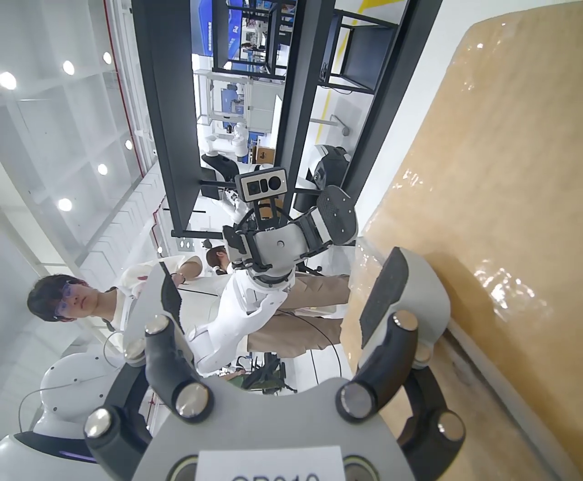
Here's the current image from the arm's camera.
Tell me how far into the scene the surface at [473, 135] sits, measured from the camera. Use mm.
roughly 89 mm

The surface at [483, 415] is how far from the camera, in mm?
roughly 75 mm

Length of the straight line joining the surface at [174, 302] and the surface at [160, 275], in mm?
roughly 14 mm

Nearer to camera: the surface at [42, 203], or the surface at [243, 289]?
the surface at [243, 289]

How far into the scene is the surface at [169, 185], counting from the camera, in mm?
roughly 552 mm

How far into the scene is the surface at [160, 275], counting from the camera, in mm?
roughly 101 mm

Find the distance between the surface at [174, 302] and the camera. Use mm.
roughly 98 mm

